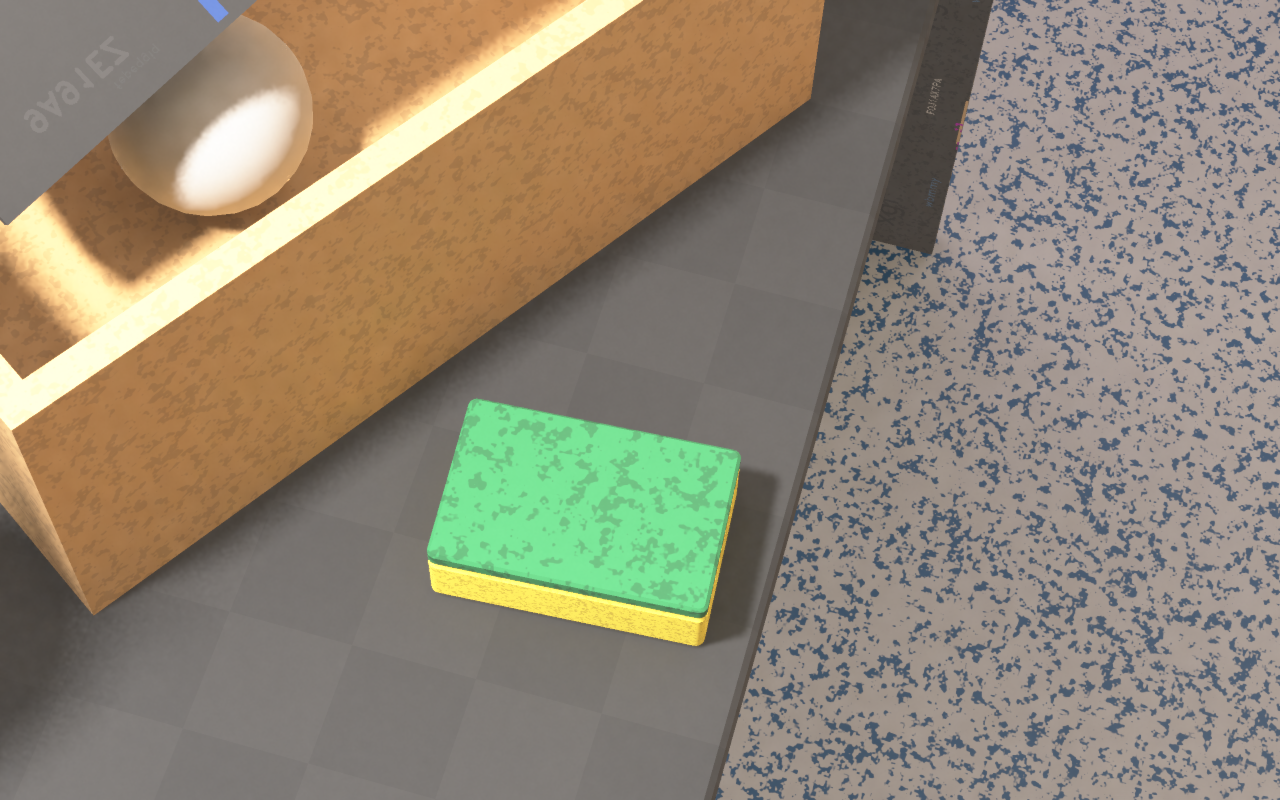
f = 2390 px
deeper of pixel (789, 564) and the ball near (221, 126): pixel (789, 564)
the sponge near (584, 521) distance to camera: 717 mm
depth excess of pixel (991, 264) over pixel (282, 179): 1094 mm
pixel (146, 284) z distance from camera: 783 mm
